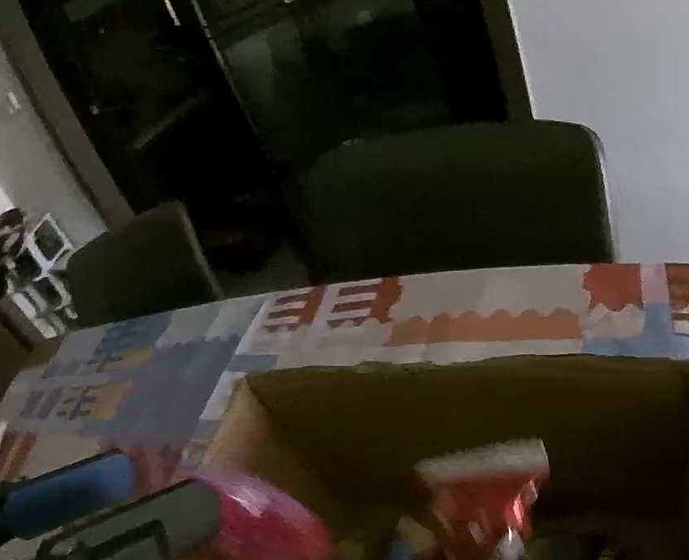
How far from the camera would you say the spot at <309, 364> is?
~0.498 m
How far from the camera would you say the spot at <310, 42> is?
~1.298 m
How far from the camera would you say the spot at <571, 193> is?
~0.475 m
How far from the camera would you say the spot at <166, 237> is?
~0.797 m
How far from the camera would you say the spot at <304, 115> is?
~1.457 m
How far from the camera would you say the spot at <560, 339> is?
~0.389 m
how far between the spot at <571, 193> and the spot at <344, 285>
~0.265 m
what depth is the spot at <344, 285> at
~0.578 m
